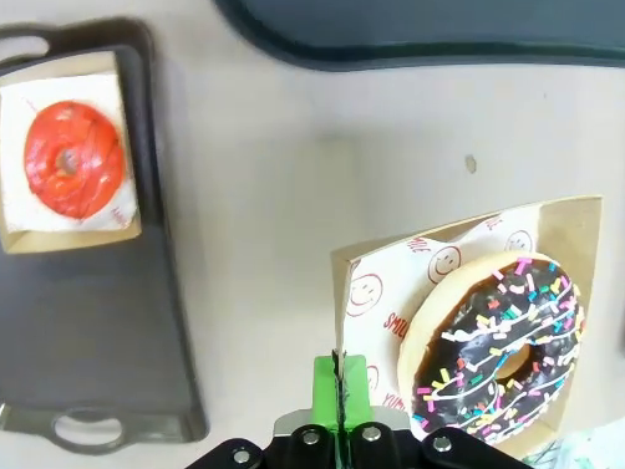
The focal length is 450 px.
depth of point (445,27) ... 13 in
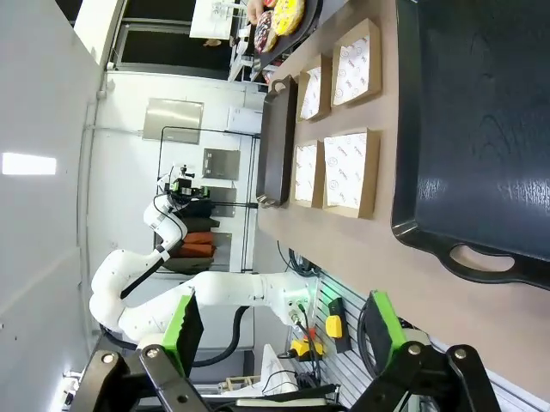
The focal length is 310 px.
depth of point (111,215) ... 154 in
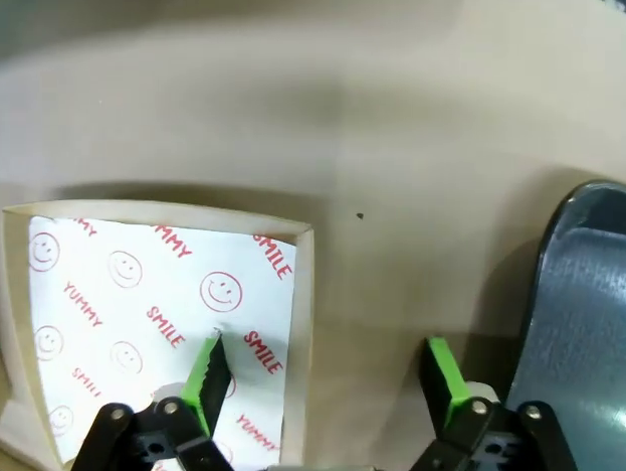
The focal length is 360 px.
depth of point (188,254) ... 6 in
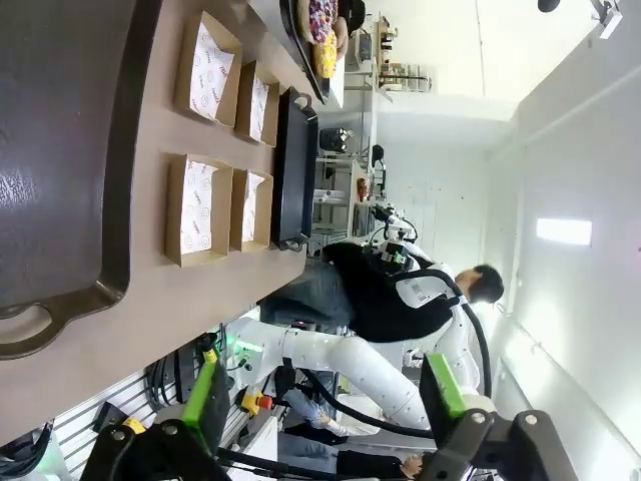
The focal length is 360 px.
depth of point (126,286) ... 13 in
